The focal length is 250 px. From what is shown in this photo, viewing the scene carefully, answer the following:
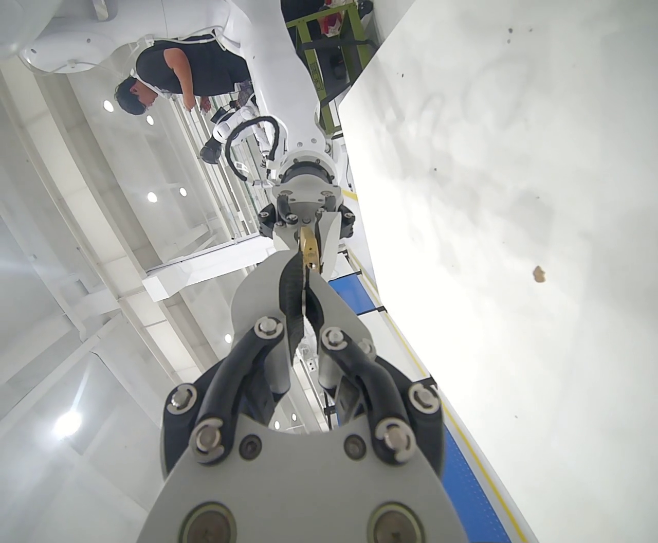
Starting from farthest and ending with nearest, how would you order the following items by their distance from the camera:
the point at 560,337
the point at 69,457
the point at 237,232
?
the point at 237,232 > the point at 69,457 > the point at 560,337

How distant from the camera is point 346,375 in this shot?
0.079m

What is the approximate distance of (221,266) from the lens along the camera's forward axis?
13.916ft

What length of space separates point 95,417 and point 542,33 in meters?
4.363

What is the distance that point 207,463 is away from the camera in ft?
0.176

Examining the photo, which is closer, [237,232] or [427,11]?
[427,11]

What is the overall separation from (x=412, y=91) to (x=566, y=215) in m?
0.223

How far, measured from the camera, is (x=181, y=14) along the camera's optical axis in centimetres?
32.4

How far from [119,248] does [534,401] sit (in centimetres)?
443.9

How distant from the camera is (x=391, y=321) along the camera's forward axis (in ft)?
11.090

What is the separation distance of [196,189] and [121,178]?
1456 mm

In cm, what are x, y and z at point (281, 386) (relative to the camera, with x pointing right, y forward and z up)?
(-1.1, 9.4, -4.3)

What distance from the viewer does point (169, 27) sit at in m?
0.332

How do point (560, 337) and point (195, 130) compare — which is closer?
point (560, 337)

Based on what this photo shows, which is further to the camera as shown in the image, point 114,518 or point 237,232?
point 237,232

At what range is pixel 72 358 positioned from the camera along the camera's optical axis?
271.9 centimetres

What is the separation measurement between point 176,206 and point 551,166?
5.670 metres

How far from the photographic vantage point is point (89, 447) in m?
2.654

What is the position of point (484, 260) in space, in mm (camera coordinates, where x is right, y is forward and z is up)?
(178, 247, 15)

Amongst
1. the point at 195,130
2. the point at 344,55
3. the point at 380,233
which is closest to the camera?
the point at 380,233

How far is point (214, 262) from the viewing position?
4.205m

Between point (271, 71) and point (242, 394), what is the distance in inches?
16.20

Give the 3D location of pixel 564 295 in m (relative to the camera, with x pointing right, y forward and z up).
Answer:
(0.182, 0.165, -0.015)
